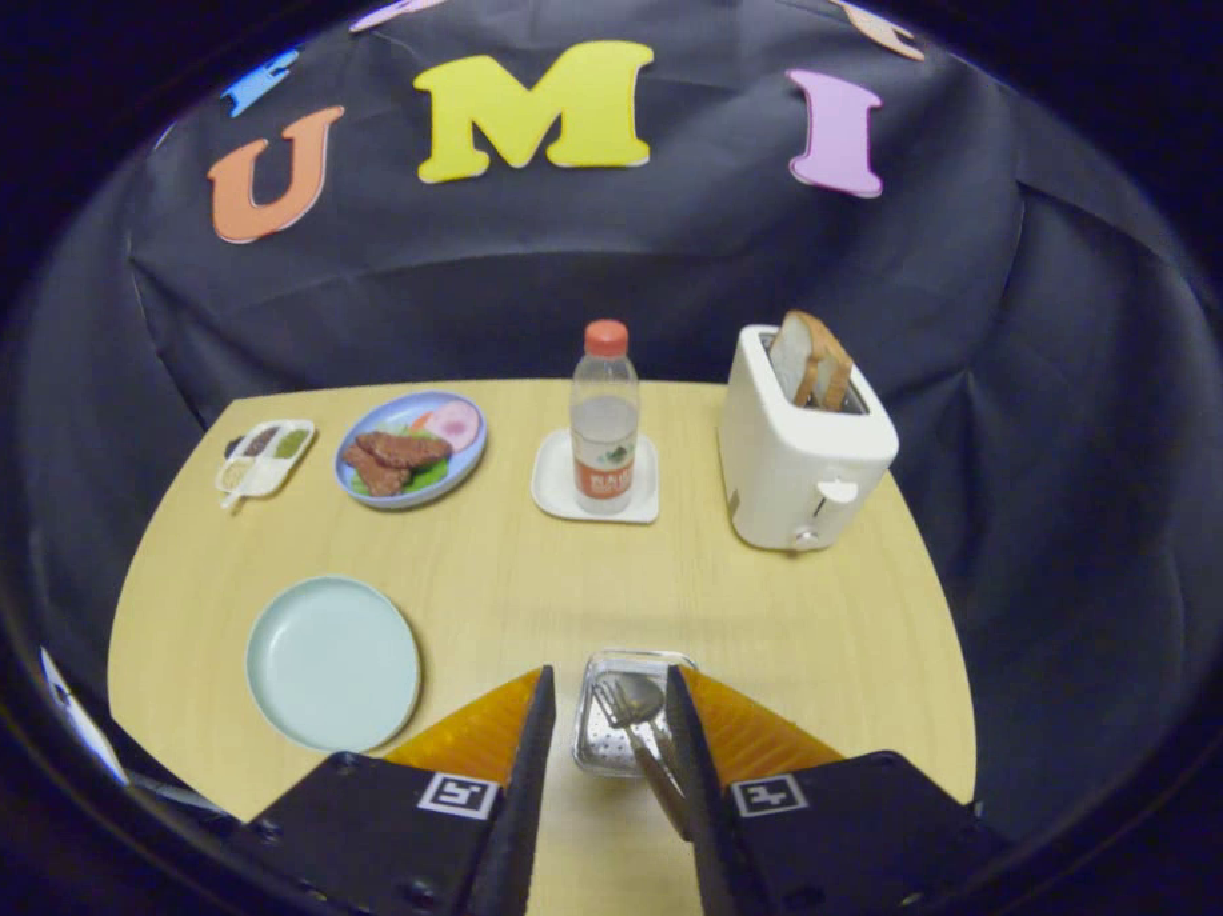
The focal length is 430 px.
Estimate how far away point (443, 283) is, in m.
0.586
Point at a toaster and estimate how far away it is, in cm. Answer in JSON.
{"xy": [808, 455], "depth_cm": 31.2}
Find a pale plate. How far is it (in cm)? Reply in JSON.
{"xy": [554, 464], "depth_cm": 50.9}
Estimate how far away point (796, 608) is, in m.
0.383
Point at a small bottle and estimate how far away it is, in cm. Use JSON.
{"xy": [607, 382], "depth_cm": 31.9}
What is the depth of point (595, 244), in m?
0.545
